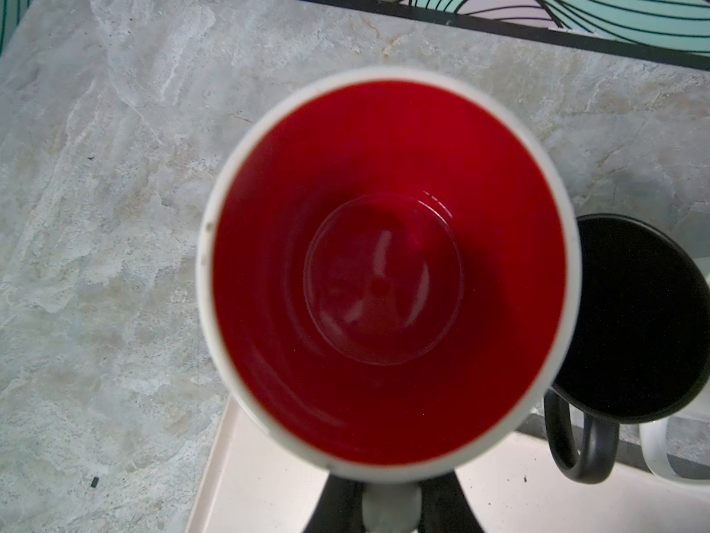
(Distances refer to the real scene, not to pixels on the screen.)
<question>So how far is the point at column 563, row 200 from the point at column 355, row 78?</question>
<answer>54 millimetres</answer>
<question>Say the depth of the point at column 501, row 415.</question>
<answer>62 millimetres</answer>
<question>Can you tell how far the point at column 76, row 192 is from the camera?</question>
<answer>317 millimetres</answer>
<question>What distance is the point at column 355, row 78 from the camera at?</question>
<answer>69 millimetres</answer>
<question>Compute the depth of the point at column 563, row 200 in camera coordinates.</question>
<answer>63 millimetres</answer>
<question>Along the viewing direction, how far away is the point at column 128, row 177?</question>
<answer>312 millimetres</answer>
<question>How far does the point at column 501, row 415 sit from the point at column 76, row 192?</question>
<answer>399 millimetres</answer>
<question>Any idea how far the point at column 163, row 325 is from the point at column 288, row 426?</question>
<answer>255 millimetres</answer>
